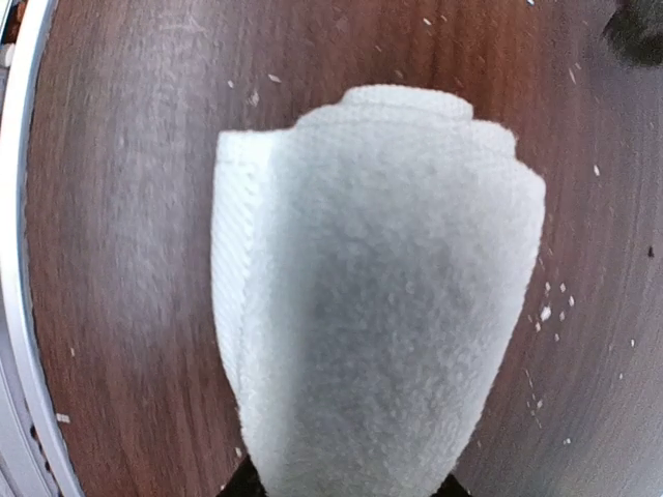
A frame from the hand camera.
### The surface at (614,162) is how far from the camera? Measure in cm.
Around 11.4 cm.

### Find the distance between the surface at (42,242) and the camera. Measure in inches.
Estimated at 3.1 in.

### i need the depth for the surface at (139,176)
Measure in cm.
Depth: 8.3 cm.

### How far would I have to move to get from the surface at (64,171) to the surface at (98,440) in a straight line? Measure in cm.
Roughly 9.6 cm.

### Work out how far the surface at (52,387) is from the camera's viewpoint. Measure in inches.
Its depth is about 3.5 in.

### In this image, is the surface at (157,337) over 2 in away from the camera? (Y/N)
Y

